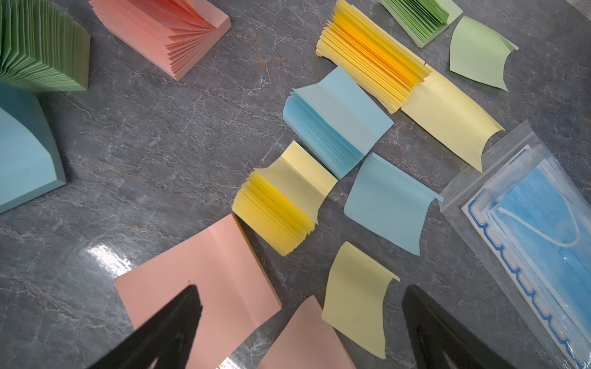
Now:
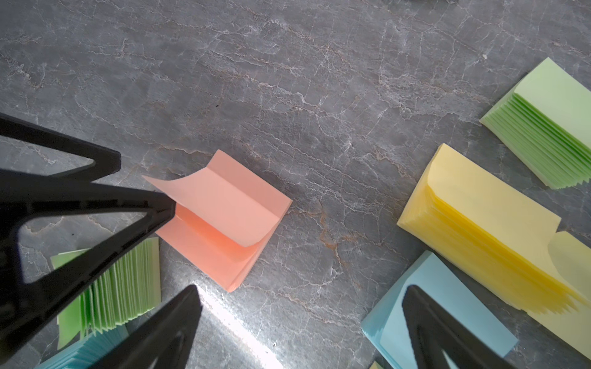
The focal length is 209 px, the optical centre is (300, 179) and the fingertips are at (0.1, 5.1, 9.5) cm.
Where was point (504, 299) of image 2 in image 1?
[382, 102]
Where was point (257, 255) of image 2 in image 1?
[195, 60]
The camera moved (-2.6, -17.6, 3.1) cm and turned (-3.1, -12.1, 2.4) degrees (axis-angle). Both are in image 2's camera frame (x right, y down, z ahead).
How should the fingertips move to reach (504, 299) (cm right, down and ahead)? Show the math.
In image 1: (382, 102)
Lens distortion: small
Without the rotation = (382, 102) rotated by (3.1, 12.1, -2.4) degrees = (437, 74)
Shift in y = 74 − 299 = -225 px
Pixels from centre = 74 − 179 = -105 px
Depth = (focal length × move down − pixels from centre × move ahead) ÷ shift = (209 × (-17.6) − (-105) × 3.1) ÷ (-225) = (-3678.4 − (-325.5)) ÷ (-225) = -3352.9 ÷ (-225) = 14.9 cm
Right of the camera ≈ 14.5 cm
Down from the camera ≈ 8.0 cm
Offset = (right, down, depth) − fingertips = (14.5, 8.0, 14.9) − (0.1, 5.1, 9.5) = (14.4, 2.9, 5.4) cm
Between the fingers? no
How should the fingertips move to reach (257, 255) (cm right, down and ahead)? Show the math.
In image 1: (195, 60)
Lens distortion: small
Without the rotation = (195, 60) rotated by (3.1, 12.1, -2.4) degrees = (239, 58)
Shift in y = 58 − 255 = -197 px
Pixels from centre = 58 − 179 = -121 px
Depth = (focal length × move down − pixels from centre × move ahead) ÷ shift = (209 × (-17.6) − (-121) × 3.1) ÷ (-197) = (-3678.4 − (-375.1)) ÷ (-197) = -3303.3 ÷ (-197) = 16.8 cm
Right of the camera ≈ -3.5 cm
Down from the camera ≈ 5.7 cm
Offset = (right, down, depth) − fingertips = (-3.5, 5.7, 16.8) − (0.1, 5.1, 9.5) = (-3.6, 0.6, 7.3) cm
Between the fingers? no
